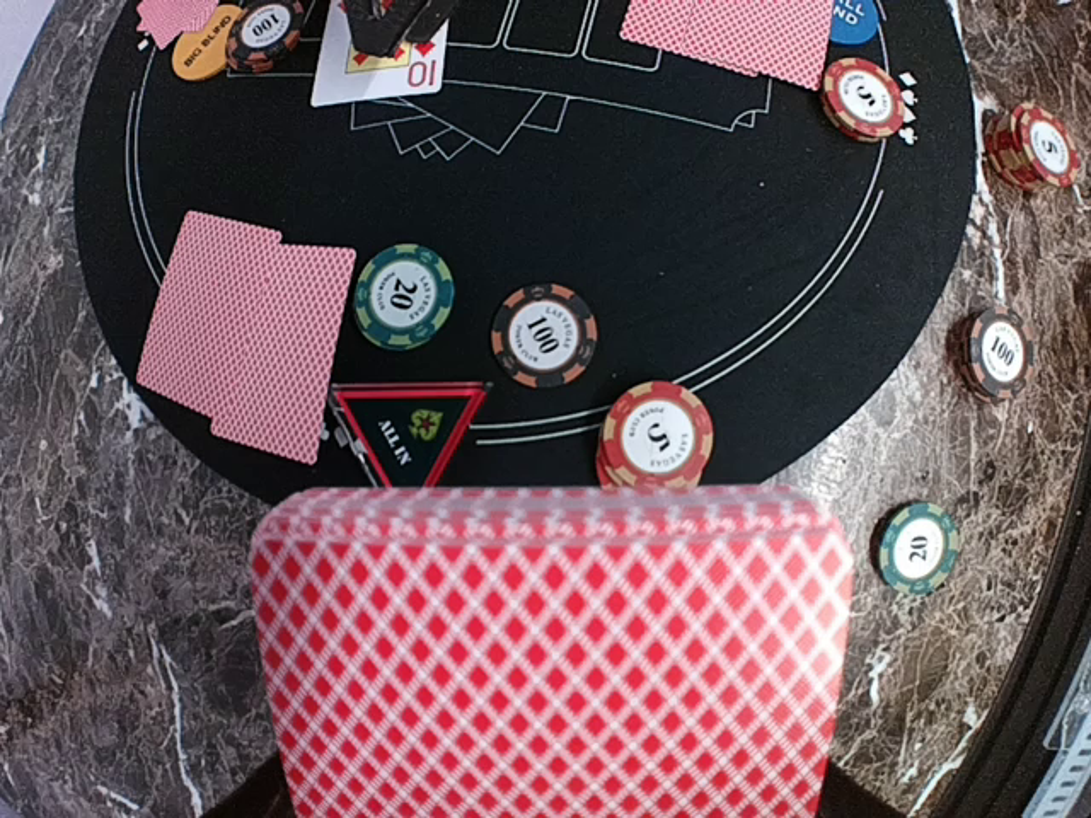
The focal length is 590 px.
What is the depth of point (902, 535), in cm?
20.6
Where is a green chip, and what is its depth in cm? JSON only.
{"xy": [404, 295], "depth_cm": 21.8}
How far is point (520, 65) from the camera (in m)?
0.22
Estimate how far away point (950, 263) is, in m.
0.20
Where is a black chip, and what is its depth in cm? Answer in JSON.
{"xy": [544, 334], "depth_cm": 22.0}
